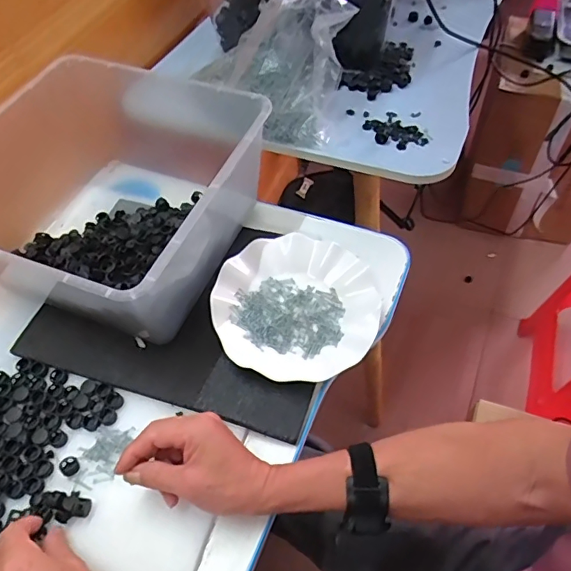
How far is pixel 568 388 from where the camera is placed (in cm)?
86.5

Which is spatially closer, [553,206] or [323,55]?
[323,55]

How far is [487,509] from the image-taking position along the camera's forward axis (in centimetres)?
38.0

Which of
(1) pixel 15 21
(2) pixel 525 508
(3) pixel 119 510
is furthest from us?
(1) pixel 15 21

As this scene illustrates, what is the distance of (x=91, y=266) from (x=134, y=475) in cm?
24.9

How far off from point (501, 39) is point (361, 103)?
0.75 m

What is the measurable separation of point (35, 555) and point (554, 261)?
4.564ft

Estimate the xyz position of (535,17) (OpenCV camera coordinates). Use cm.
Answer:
(57.8, -61.8, 114.5)

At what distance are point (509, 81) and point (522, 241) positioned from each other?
17.76 inches

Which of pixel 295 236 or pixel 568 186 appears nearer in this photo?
pixel 295 236

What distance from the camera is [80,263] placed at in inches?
22.08

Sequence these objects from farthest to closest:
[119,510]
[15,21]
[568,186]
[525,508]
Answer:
1. [568,186]
2. [15,21]
3. [119,510]
4. [525,508]

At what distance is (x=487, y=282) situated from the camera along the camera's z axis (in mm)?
1385

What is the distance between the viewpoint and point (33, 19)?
24.12 inches

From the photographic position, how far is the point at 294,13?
59.7 centimetres

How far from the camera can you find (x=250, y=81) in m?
0.71

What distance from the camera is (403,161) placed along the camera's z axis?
0.61 meters

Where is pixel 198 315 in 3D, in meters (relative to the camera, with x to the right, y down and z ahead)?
(-0.097, 0.034, 0.550)

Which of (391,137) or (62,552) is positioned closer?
(62,552)

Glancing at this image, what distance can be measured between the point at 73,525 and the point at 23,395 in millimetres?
153

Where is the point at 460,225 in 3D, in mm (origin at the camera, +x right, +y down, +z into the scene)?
(494, -168, 1380)

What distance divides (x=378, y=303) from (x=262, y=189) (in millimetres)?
1166

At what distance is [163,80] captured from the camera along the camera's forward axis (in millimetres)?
619
